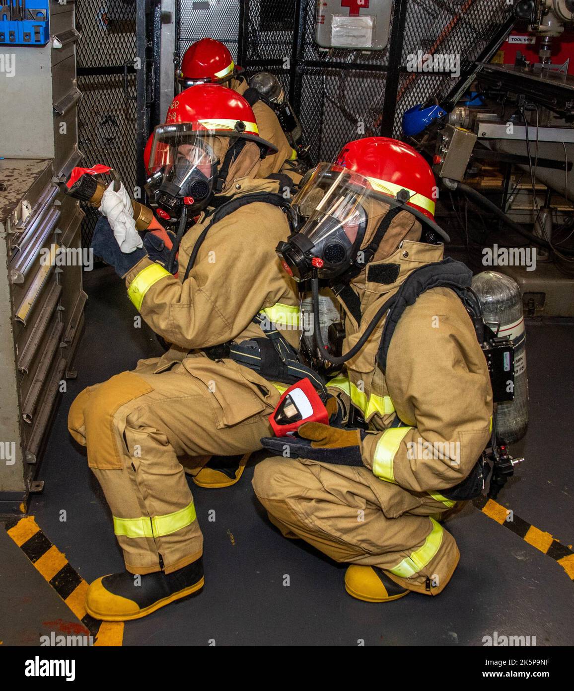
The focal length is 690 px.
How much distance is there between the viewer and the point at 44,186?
351 cm

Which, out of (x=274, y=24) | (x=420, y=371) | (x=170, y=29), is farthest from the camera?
(x=274, y=24)

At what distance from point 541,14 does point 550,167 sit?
1333mm

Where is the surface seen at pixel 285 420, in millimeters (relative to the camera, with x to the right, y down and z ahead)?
(-5, 294, 2703)

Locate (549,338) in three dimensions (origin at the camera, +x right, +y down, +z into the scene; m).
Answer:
(2.07, -0.05, 5.41)

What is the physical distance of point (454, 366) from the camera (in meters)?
2.46

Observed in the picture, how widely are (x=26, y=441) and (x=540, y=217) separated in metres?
4.73

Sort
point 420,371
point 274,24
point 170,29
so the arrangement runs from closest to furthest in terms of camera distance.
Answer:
1. point 420,371
2. point 170,29
3. point 274,24

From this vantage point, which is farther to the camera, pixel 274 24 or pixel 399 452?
pixel 274 24

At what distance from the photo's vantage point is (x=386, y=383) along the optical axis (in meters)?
2.64

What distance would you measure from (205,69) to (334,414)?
10.9ft

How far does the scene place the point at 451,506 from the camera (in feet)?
9.30

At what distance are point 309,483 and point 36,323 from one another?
173 centimetres

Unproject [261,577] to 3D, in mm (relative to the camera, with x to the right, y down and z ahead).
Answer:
(-109, 1004, 2975)

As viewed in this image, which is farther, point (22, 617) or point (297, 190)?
point (297, 190)

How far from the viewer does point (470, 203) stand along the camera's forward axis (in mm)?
7703

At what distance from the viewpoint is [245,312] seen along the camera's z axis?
2.93 metres

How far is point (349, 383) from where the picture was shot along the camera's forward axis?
10.8 feet

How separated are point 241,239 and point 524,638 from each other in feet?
6.49

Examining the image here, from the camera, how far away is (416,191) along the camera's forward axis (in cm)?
269

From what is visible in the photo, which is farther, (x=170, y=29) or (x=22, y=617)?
(x=170, y=29)

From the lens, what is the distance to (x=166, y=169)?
10.1 ft

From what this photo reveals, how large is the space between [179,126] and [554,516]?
104 inches
